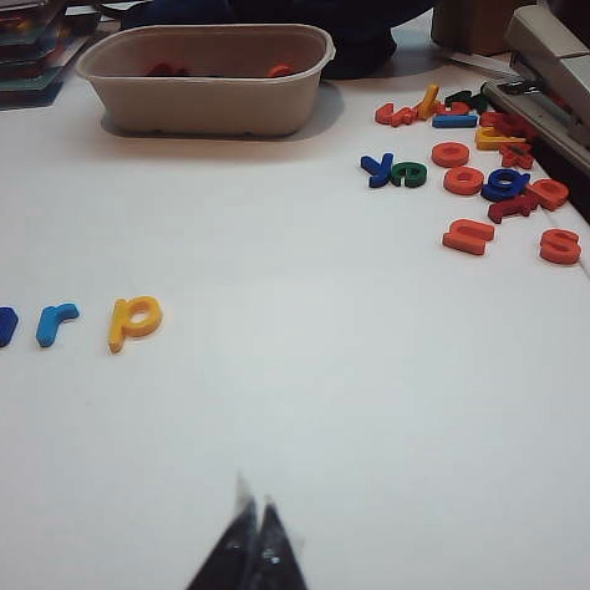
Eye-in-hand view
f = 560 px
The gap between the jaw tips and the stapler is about 35.1cm.
